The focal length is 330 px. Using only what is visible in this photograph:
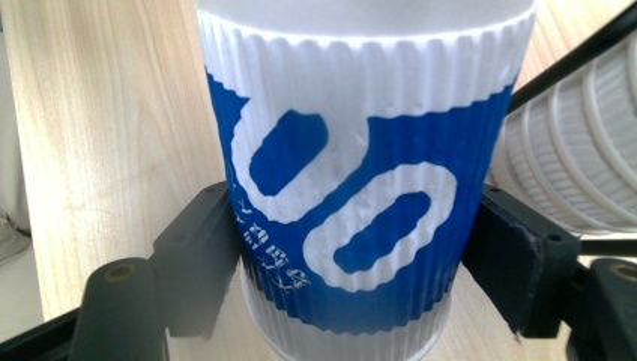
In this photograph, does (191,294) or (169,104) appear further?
(169,104)

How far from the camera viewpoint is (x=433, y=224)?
0.205 feet

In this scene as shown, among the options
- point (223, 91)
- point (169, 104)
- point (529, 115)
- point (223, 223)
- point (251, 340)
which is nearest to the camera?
point (223, 91)

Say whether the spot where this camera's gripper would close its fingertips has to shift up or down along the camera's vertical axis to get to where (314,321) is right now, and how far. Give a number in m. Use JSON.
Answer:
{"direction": "down", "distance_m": 0.026}

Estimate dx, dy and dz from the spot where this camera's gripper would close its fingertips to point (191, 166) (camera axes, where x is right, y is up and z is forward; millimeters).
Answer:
(-84, 15, 83)

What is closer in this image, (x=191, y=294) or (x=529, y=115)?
(x=191, y=294)

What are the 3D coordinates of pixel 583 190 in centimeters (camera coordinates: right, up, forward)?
(9.8, -0.4, 11.9)

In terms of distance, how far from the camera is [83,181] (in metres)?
0.188

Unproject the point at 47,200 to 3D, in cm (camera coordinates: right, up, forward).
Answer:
(-15.3, -1.2, 18.4)

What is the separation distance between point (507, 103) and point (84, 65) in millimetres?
238

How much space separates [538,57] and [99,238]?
0.312 meters

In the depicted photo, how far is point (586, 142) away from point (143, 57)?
0.768 ft

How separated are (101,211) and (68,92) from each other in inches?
3.07

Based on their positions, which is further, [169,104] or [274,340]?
[169,104]

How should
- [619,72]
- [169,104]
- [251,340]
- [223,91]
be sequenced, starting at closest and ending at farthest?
1. [223,91]
2. [619,72]
3. [251,340]
4. [169,104]

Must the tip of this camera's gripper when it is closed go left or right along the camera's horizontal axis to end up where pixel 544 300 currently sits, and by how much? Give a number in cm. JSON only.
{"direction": "right", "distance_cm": 4.0}

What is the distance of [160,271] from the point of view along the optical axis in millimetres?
65

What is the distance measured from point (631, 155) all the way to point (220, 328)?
0.191 meters

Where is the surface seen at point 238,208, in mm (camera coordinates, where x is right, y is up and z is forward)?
(-17, -6, 72)

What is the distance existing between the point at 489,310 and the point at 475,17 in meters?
0.197

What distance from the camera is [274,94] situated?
50 millimetres

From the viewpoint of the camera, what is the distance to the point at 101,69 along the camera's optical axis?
203mm

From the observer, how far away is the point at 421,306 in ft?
0.246

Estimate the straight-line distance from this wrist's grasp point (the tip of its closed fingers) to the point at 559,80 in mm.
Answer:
89

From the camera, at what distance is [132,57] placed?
0.206 m

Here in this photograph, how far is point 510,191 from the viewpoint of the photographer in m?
0.153

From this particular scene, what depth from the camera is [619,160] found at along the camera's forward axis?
10.3cm
